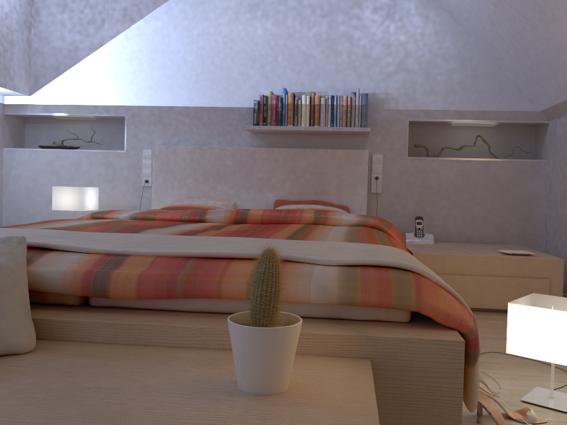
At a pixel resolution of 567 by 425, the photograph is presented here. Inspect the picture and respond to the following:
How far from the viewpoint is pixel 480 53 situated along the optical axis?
414cm

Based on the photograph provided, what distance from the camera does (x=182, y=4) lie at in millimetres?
4374

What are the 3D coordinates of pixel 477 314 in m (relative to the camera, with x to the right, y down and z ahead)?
(1.11, 0.58, 3.23)

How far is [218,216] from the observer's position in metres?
3.25

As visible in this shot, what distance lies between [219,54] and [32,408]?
374 cm

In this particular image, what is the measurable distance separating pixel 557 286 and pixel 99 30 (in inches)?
148

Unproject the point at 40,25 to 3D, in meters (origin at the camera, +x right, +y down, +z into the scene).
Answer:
(-1.94, -1.50, 4.51)

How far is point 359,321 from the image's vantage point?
142 centimetres

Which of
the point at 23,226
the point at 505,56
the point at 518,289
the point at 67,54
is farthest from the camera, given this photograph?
the point at 67,54

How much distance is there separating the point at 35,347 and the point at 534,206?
3741mm

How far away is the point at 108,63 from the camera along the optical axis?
14.6 feet

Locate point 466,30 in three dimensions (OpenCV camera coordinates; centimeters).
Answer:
(135, -135, 412)

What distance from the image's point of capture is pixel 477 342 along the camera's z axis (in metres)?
1.35

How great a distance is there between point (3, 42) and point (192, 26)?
1.39 metres

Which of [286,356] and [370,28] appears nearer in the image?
[286,356]

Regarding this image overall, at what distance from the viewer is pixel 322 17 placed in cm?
426

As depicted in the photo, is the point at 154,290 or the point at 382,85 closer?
the point at 154,290

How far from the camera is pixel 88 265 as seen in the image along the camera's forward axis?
1501mm

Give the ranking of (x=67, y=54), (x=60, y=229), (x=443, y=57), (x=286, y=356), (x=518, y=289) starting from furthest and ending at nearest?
(x=67, y=54)
(x=443, y=57)
(x=518, y=289)
(x=60, y=229)
(x=286, y=356)

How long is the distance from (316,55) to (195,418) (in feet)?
12.1

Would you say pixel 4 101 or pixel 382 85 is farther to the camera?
pixel 4 101

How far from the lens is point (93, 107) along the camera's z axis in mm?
4488

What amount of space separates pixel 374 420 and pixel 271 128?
10.9 ft
